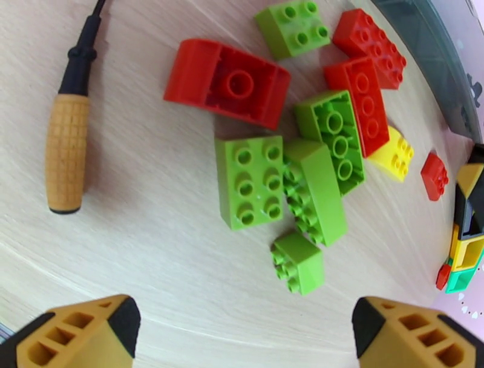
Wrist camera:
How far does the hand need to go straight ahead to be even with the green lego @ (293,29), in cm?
It's 8.1 centimeters.

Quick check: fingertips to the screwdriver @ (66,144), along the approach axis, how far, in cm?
About 2.9 centimeters.

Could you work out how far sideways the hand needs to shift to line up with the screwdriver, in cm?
7.9 centimeters left, approximately.

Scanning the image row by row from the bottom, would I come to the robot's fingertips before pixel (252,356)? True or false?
False.

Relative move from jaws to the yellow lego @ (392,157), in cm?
11.6 centimeters right, 2.7 centimeters up and 10.8 centimeters forward from the fingertips.

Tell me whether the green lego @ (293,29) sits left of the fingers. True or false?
False.

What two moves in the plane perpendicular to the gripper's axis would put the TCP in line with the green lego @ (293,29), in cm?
Aligning the claw with the green lego @ (293,29) in the gripper frame takes 2.4 centimeters right and 10.8 centimeters up.

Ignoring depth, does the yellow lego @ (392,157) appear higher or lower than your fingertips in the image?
The yellow lego @ (392,157) is higher in the image.

